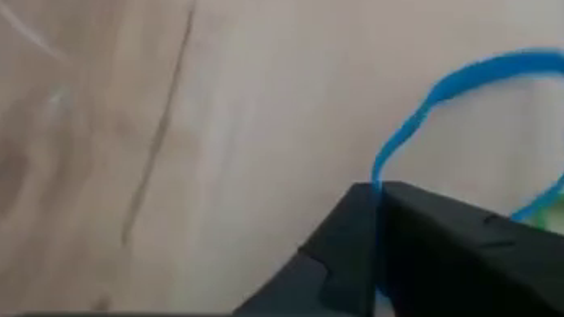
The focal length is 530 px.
Q: Report the depth value at pixel (205,282).
(A) 11 centimetres
(B) 38 centimetres
(C) 69 centimetres
(D) 21 centimetres
A: (A) 11 centimetres
Q: What depth would a depth sensor at the camera report for pixel (25,73)?
(A) 13 centimetres
(B) 8 centimetres
A: (A) 13 centimetres
Q: depth from camera for pixel (179,127)
(A) 13 centimetres
(B) 7 centimetres
(C) 22 centimetres
(D) 40 centimetres
A: (A) 13 centimetres
Q: Please determine how far apart pixel (457,80) and pixel (25,73) are.
(A) 7 centimetres
(B) 11 centimetres
A: (B) 11 centimetres
Q: Distance of pixel (457,80) from the lens?
(A) 9 centimetres
(B) 7 centimetres
(C) 14 centimetres
(D) 5 centimetres
A: (C) 14 centimetres
